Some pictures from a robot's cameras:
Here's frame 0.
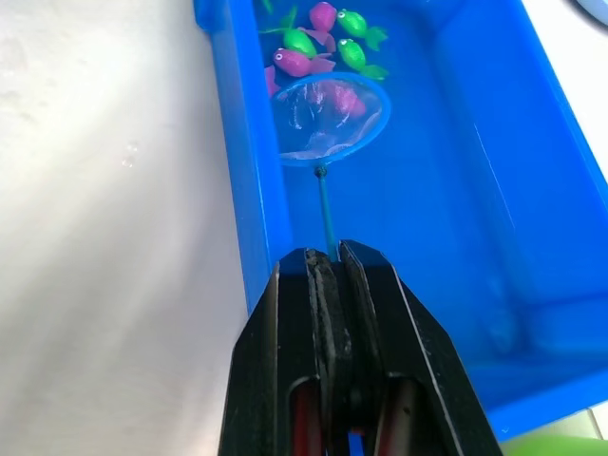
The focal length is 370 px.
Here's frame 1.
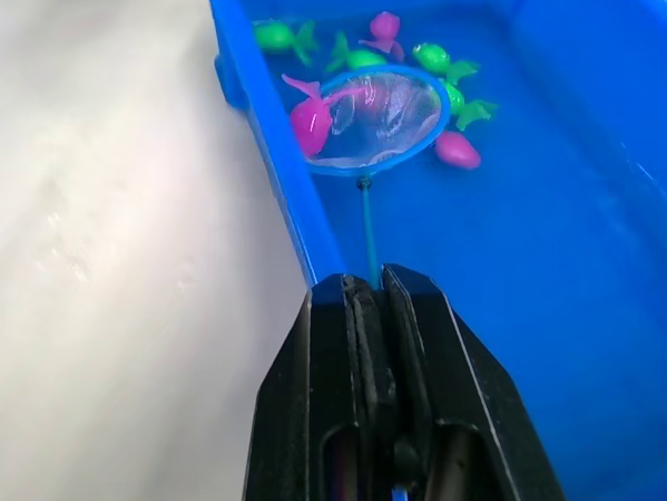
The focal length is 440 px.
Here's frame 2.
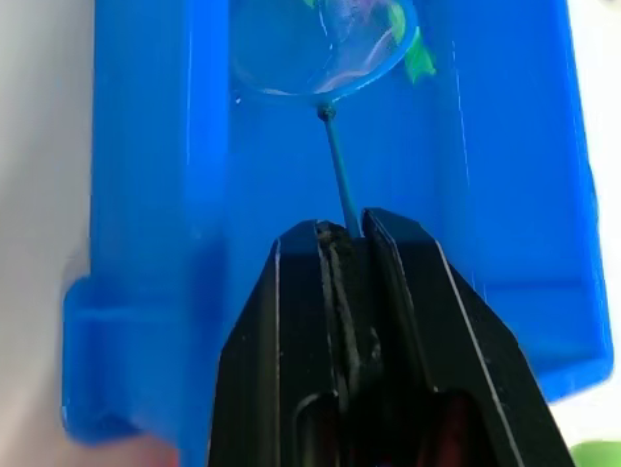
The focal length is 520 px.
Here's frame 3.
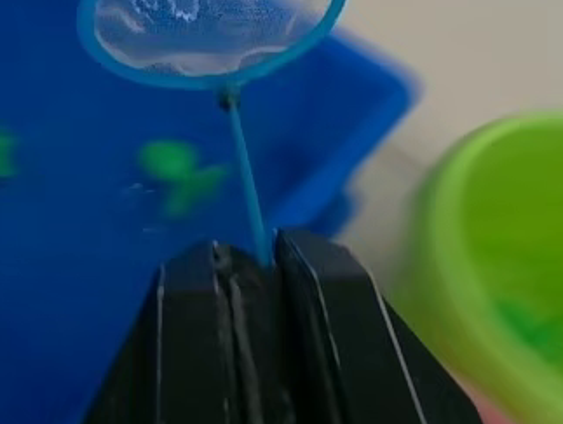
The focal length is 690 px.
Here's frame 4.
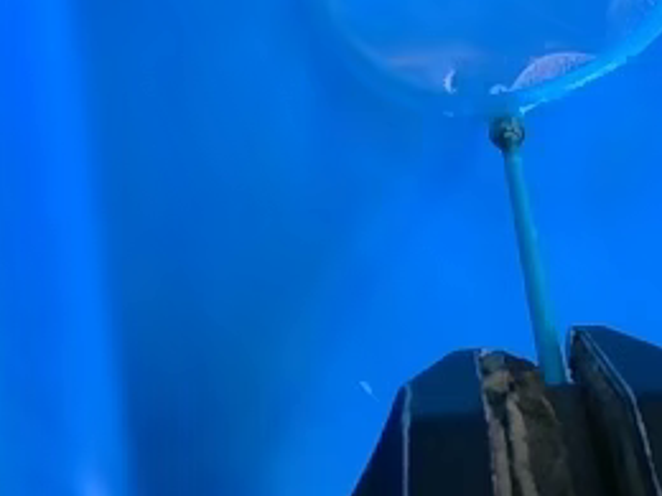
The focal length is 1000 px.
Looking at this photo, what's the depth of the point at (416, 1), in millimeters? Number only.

172

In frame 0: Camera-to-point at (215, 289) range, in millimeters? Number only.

186

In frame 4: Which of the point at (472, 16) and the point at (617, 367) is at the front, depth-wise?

point at (617, 367)

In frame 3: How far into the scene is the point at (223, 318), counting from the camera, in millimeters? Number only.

68

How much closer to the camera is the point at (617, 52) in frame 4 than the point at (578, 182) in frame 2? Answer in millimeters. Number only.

60

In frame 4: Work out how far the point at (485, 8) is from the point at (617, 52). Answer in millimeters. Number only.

24

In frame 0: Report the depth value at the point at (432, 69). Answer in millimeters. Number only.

273

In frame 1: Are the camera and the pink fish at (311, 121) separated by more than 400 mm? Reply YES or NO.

NO

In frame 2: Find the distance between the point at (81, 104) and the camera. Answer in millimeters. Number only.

169

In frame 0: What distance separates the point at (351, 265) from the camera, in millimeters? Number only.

77

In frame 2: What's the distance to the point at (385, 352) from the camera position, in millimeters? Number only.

65

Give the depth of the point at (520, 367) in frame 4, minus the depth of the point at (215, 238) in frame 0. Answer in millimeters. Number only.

-113

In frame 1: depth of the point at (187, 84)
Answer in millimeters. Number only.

267

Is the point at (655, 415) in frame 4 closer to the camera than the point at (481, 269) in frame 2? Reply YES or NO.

YES

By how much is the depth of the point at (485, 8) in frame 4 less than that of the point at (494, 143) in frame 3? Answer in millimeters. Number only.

58

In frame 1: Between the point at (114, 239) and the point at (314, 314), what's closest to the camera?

point at (314, 314)

